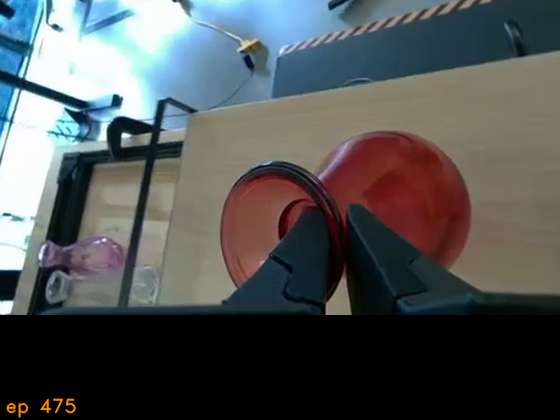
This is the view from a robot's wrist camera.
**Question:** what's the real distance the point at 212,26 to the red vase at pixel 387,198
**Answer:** 217.2 centimeters

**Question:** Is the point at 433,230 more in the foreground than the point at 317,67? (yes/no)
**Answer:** Yes

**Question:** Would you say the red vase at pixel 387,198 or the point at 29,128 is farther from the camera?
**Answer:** The point at 29,128

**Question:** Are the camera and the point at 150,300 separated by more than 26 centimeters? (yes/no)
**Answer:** Yes

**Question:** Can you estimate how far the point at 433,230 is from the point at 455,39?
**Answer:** 128.5 centimeters

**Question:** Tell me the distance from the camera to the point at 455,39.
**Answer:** 124.1 centimeters

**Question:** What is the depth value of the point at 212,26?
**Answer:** 214.2 centimeters

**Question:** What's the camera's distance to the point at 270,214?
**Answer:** 12.4 centimeters

